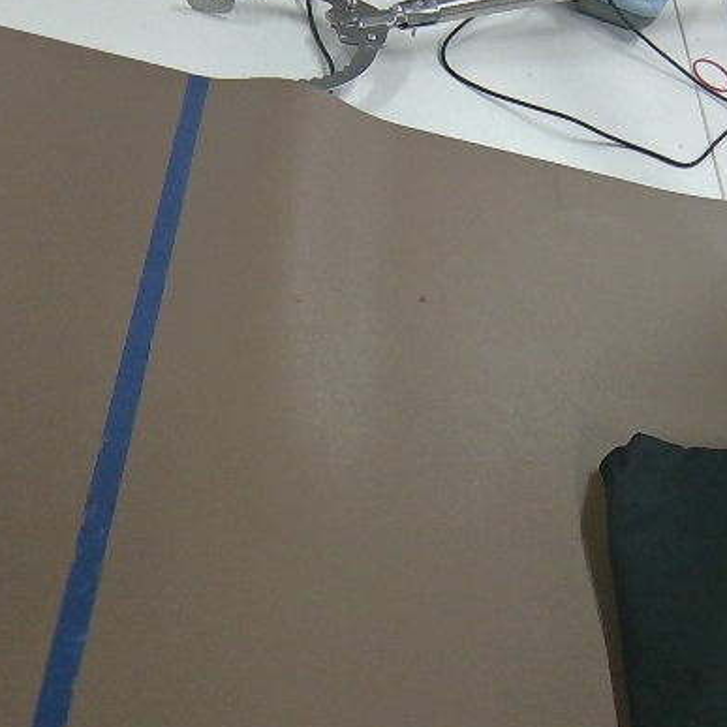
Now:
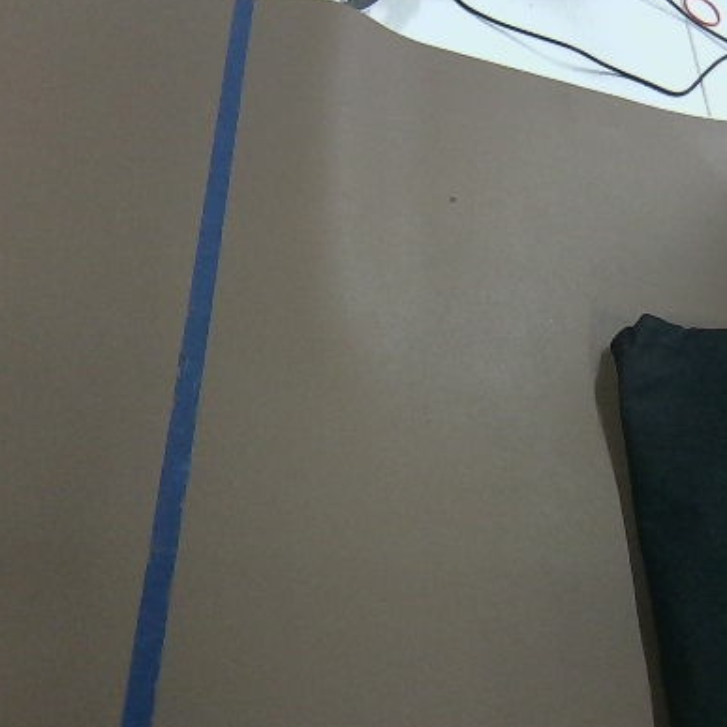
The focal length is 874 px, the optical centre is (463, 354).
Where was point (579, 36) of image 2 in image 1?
[580, 106]
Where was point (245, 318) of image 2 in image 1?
[168, 450]
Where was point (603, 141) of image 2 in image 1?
[596, 229]
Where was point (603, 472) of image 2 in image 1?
[588, 624]
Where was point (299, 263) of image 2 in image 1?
[238, 381]
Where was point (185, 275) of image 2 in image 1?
[102, 400]
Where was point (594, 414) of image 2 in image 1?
[579, 552]
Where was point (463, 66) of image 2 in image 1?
[440, 149]
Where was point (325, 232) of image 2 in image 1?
[272, 343]
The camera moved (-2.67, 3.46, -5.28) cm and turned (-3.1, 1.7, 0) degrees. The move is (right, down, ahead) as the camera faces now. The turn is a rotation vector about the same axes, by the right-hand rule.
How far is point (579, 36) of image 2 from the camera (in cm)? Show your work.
Match in image 1: (580, 106)
Lens distortion: small
With the camera's turn undone = (580, 106) rotated by (3.1, -1.7, 0) degrees = (555, 55)
Parallax in x = 555 - 579 = -24 px
Pixels from centre = 555 - 463 = 92 px
Depth = (focal length * move right - pixels from centre * move ahead) / parallax = (874 * (-2.67) - 92 * (-5.28)) / (-24) = (-2333.58 - (-485.76)) / (-24) = -1847.82 / (-24) = 77.0 cm
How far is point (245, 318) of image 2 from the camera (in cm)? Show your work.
Match in image 1: (168, 450)
Lens distortion: small
With the camera's turn undone = (168, 450) rotated by (3.1, -1.7, 0) degrees = (140, 403)
Parallax in x = 140 - 245 = -105 px
Pixels from centre = 140 - 463 = -323 px
Depth = (focal length * move right - pixels from centre * move ahead) / parallax = (874 * (-2.67) - (-323) * (-5.28)) / (-105) = (-2333.58 - 1705.44) / (-105) = -4039.02 / (-105) = 38.5 cm
